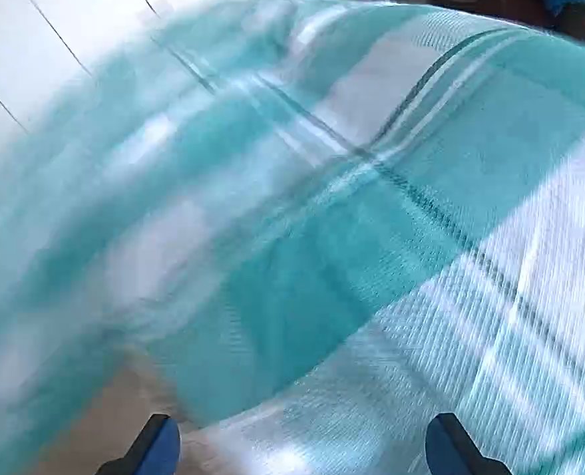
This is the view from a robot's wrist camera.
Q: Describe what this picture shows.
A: A close, partly blurred view of a teal and white plaid cloth spread over a surface, with the dark tips of a gripper at the bottom edge.
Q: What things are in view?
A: A checked cloth, two dark gripper tips, a patch of brown surface and a pale area with dark lines.
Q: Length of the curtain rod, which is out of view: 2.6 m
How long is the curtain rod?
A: 2.6 m
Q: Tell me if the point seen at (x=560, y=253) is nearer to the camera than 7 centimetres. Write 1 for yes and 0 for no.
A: 0
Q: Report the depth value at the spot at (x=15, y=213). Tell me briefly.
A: It's roughly 48.2 centimetres from the lens.
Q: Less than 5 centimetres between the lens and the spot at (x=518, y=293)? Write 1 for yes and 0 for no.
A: 0
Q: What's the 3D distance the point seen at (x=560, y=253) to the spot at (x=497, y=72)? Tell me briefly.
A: About 8.9 centimetres apart.
